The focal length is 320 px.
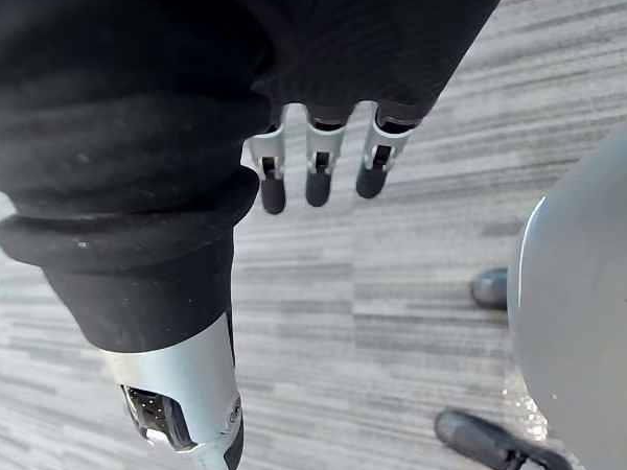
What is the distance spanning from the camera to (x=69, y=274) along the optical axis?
0.07 metres

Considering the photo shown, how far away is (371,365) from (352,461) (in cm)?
18.5

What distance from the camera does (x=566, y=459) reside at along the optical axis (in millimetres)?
450

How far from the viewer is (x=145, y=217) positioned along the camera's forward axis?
61 millimetres

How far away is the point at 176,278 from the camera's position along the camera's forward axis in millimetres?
73

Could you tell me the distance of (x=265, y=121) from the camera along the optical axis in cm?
7.4

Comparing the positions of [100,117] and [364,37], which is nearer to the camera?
[100,117]

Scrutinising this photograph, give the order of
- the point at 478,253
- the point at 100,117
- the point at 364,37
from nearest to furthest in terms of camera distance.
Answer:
the point at 100,117 → the point at 364,37 → the point at 478,253

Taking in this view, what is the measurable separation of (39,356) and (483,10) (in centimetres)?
147.8

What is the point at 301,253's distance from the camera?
2.180ft

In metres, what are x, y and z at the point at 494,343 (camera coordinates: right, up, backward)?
(0.293, -0.175, -0.509)

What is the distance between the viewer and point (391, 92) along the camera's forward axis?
0.336 feet

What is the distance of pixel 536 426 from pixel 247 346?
53.9 cm

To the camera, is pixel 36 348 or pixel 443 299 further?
pixel 36 348

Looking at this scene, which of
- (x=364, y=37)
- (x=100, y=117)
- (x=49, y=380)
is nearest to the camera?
(x=100, y=117)

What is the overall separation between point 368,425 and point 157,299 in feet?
2.02

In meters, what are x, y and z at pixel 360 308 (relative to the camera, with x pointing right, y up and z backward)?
(0.089, -0.142, -0.602)

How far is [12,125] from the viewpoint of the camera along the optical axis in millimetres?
51

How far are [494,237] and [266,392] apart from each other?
53.7cm

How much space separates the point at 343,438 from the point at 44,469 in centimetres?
111.0

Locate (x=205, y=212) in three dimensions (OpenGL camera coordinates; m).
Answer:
(-0.023, 0.005, -0.067)

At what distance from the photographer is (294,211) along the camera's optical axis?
684 millimetres
